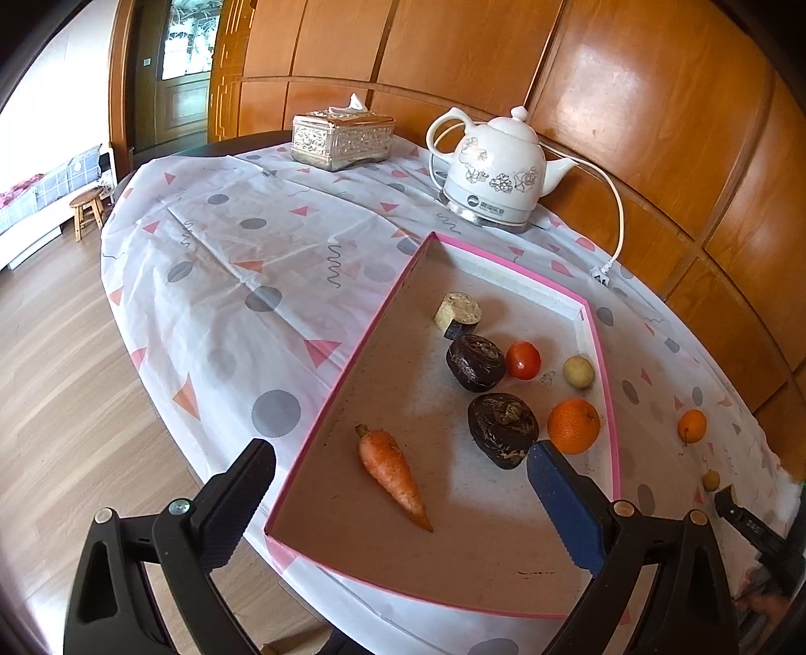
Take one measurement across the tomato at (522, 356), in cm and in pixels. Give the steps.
True size ≈ 2.8 cm
Endpoints: (520, 341), (526, 379)
Size in the image = √((526 − 520)² + (379 − 341)²) = 38 px
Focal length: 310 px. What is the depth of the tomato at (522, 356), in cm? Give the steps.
Depth = focal length × true size ÷ size in the image = 310 × 2.8 ÷ 38 = 22.8 cm
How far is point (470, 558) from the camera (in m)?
0.135
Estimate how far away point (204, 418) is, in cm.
17.2
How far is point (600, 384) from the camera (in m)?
0.214
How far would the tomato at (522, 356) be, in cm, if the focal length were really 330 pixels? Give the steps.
Depth = focal length × true size ÷ size in the image = 330 × 2.8 ÷ 38 = 24.3 cm
